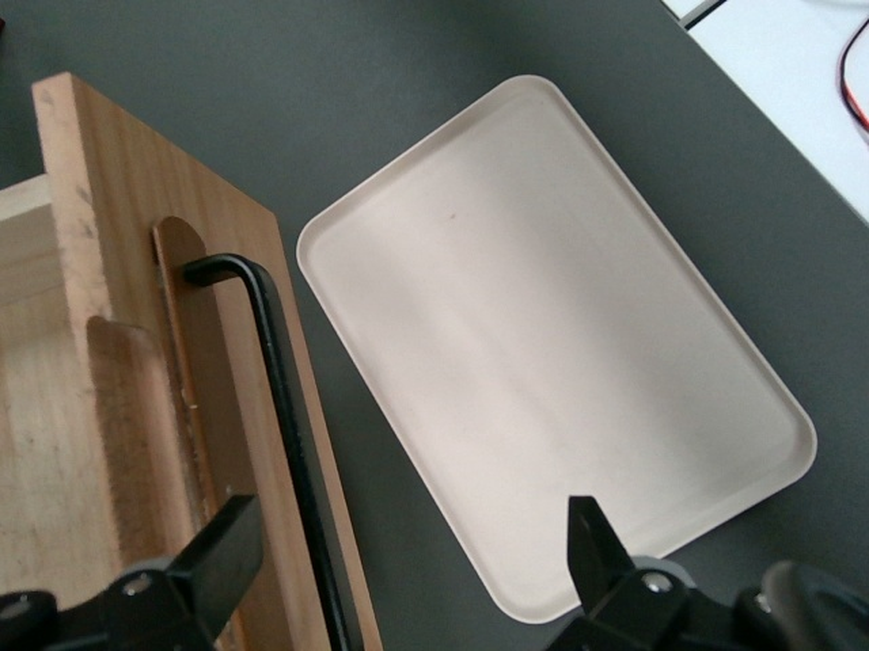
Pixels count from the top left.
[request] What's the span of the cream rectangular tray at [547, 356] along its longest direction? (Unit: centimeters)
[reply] 39.1
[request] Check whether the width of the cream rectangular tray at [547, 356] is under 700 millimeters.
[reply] Yes.
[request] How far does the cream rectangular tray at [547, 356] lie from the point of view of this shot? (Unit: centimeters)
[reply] 42.7
